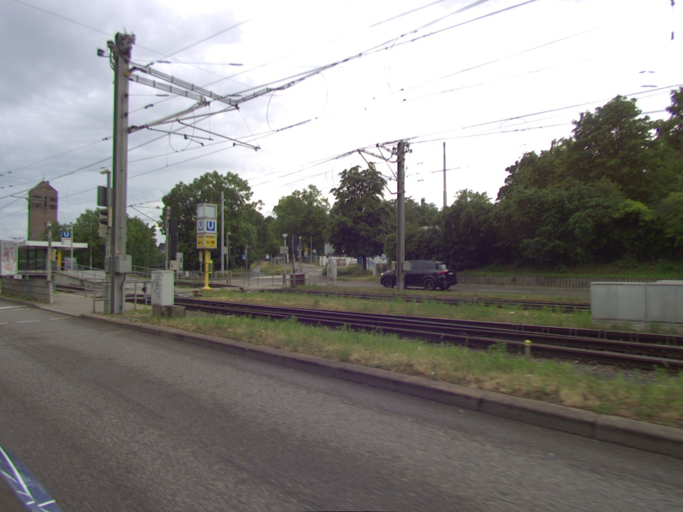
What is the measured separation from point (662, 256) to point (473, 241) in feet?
36.3

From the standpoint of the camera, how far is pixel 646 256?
25488 millimetres

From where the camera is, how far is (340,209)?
46277 mm

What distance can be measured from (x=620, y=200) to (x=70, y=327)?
27067mm

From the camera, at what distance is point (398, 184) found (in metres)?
23.4

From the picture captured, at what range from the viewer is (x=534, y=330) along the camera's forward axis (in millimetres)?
9697

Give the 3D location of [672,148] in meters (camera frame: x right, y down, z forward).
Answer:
(25.18, -7.93, 31.78)

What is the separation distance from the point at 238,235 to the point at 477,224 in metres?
40.4

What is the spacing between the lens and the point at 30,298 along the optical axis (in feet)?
56.9

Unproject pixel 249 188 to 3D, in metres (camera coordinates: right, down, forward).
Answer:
(-14.34, -10.31, 67.33)

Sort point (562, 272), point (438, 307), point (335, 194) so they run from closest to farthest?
point (438, 307), point (562, 272), point (335, 194)

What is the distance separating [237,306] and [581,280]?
19994mm

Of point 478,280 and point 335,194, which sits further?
point 335,194

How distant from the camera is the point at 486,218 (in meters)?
29.0

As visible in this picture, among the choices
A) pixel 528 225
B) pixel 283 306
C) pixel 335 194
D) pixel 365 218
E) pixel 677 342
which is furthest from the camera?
pixel 335 194

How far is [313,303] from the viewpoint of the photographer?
1595cm

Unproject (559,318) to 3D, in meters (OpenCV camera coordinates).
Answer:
(5.80, 1.63, 11.20)

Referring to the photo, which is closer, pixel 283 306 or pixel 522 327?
pixel 522 327

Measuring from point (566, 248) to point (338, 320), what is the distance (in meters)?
21.4

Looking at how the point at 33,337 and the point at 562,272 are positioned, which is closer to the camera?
the point at 33,337

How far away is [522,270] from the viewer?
28.6m

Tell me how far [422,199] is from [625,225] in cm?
1348

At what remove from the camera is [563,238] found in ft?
88.6
